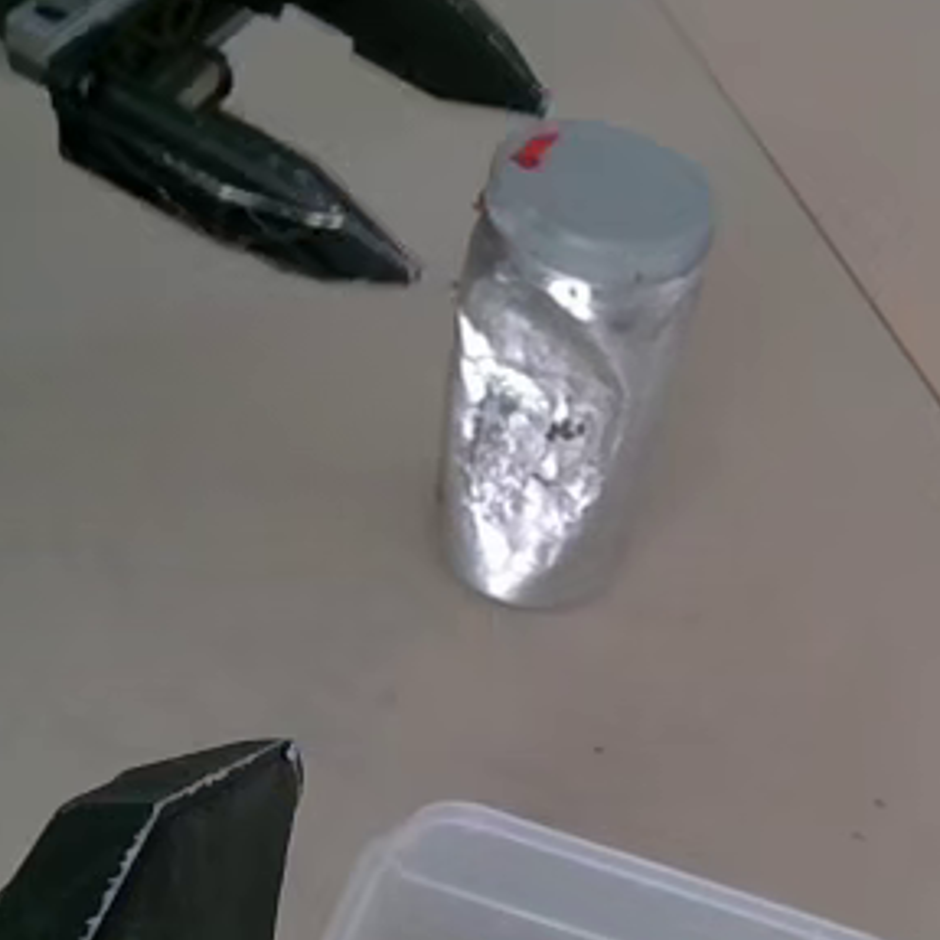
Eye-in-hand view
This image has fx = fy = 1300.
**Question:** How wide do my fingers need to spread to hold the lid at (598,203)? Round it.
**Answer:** About 5 cm.

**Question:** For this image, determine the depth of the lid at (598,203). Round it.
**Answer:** About 27 cm.

